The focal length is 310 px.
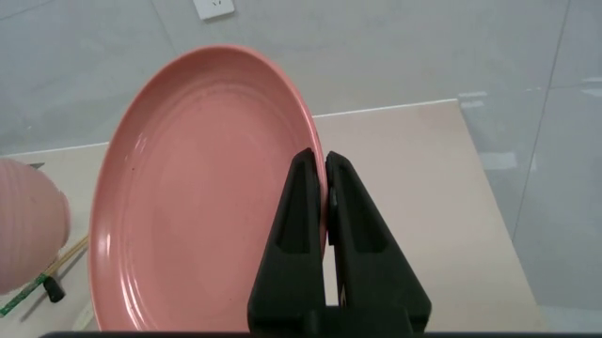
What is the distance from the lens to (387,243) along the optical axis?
8.1cm

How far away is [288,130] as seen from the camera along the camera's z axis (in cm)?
13.8

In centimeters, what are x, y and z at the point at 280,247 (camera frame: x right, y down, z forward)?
(-0.4, 2.0, 7.9)

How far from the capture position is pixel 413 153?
53.1 centimetres

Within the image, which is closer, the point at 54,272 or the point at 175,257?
the point at 175,257

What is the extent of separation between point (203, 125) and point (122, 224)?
0.084 m

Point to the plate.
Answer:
(198, 178)

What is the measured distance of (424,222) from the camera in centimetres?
40.8

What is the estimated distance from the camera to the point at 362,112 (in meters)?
0.697

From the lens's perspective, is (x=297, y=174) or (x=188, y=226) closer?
(x=297, y=174)

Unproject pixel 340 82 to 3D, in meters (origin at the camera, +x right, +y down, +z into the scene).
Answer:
(0.097, -0.200, 0.689)

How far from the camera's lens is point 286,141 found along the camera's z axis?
139 millimetres

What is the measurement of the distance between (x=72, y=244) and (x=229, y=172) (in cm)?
61.6

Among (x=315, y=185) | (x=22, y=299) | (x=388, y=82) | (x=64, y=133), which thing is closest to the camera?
(x=315, y=185)

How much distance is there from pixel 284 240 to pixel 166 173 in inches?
5.07

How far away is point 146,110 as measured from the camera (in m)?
0.183

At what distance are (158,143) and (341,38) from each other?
0.536 meters

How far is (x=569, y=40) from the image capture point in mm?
537
